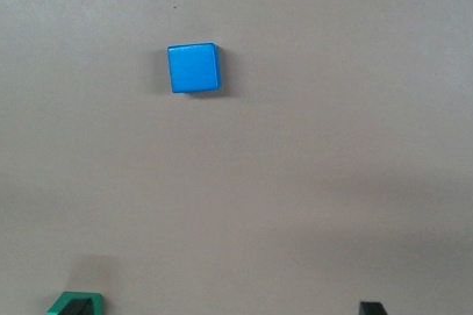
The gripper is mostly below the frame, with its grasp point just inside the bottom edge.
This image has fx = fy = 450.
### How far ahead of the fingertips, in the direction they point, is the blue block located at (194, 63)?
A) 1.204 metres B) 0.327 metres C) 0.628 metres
B

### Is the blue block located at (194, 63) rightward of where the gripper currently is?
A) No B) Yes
A

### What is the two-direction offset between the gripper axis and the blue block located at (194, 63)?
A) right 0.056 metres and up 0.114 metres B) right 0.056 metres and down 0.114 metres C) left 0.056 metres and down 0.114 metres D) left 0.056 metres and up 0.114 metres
D

